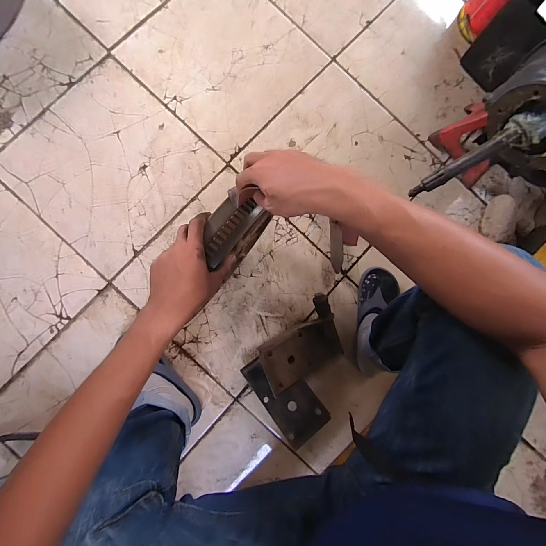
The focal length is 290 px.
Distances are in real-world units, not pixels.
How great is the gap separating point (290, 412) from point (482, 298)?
0.512 meters

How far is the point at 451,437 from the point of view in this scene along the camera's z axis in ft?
1.152

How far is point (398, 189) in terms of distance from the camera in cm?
78.2

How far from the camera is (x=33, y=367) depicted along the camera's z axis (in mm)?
669

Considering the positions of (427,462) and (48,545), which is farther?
(427,462)

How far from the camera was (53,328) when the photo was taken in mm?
679

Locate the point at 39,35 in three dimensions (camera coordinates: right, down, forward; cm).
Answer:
(-57.3, -58.4, 72.1)

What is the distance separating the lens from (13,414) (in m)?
0.655

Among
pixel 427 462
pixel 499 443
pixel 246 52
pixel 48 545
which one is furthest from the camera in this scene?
pixel 246 52

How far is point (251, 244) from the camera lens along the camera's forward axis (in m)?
0.694

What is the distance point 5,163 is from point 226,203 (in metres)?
0.671

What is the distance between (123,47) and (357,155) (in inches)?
25.67

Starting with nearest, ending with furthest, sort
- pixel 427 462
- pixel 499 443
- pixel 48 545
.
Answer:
pixel 48 545
pixel 499 443
pixel 427 462

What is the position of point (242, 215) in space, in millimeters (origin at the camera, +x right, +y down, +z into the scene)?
(-42, -79, 403)

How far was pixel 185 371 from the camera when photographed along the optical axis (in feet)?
2.267

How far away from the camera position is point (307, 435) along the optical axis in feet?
2.066

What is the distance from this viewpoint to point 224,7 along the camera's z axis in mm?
764

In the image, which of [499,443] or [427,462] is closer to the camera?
[499,443]

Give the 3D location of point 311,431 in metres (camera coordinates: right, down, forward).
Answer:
(0.083, 0.342, 0.632)

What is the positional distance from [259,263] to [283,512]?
0.487 m

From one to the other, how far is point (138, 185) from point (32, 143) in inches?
10.70

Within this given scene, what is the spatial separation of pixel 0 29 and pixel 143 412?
0.938 m
